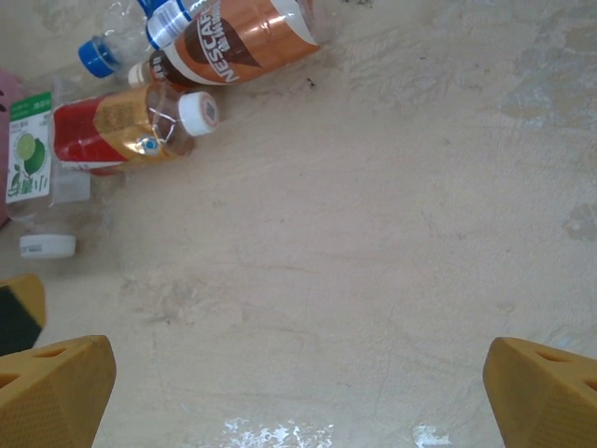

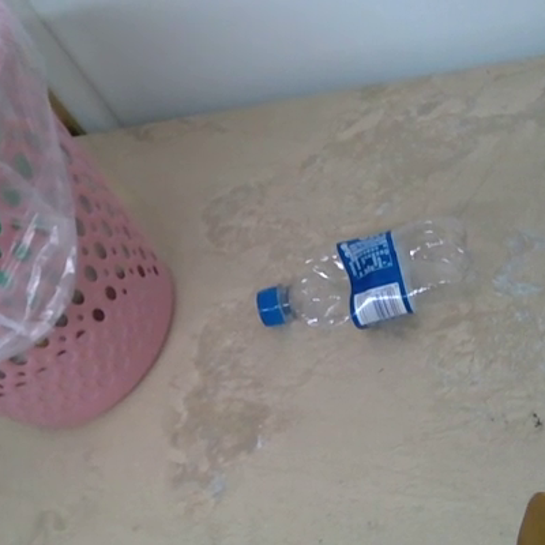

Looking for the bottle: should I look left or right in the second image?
Right

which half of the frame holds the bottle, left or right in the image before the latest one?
Left

